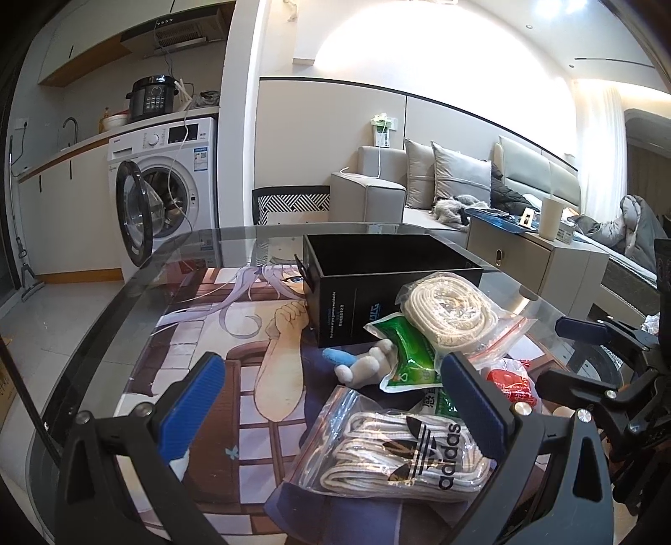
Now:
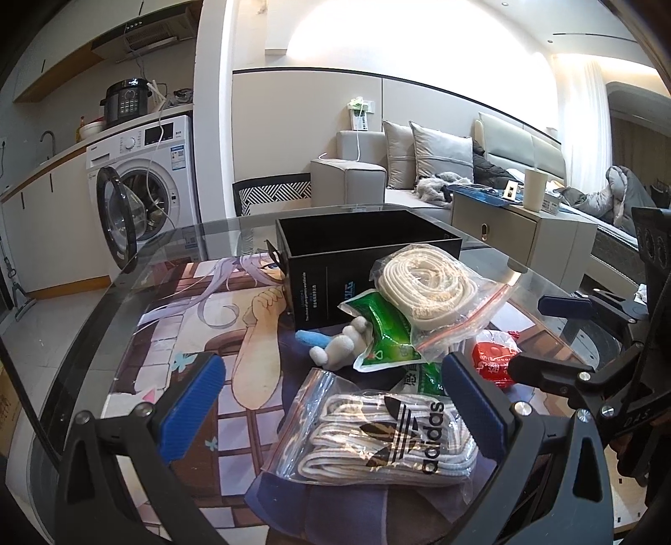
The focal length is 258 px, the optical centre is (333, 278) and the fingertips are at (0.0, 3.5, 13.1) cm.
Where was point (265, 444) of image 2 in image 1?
[287, 456]
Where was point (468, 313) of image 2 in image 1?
[488, 342]
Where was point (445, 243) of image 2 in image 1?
[468, 272]
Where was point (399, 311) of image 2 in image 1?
[424, 337]
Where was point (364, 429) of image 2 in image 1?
[386, 445]
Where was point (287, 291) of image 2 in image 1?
[313, 308]
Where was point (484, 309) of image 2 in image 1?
[503, 339]
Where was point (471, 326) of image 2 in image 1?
[491, 355]
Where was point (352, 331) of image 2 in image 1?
[378, 353]
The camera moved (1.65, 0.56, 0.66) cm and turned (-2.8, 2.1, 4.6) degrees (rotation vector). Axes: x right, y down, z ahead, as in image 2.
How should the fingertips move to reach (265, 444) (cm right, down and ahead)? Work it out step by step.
Match in image 1: (287, 456)
Lens distortion: too large to triangulate
Depth ≈ 13.3 cm
Right of the camera ≈ -4.3 cm
Down from the camera ≈ 10.4 cm
Offset = (right, down, depth) − fingertips = (-4.3, 10.4, 13.3) − (0.0, 3.5, 13.1) = (-4.3, 6.9, 0.2) cm
Between the fingers? no
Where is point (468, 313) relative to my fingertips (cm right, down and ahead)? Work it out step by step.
Match in image 1: (488, 342)
Lens distortion: too large to triangulate
Depth ≈ 14.6 cm
Right of the camera ≈ 8.5 cm
Down from the camera ≈ 2.2 cm
Offset = (right, down, depth) − fingertips = (8.5, 2.2, 14.6) − (0.0, 3.5, 13.1) = (8.5, -1.3, 1.5) cm
Between the fingers? no
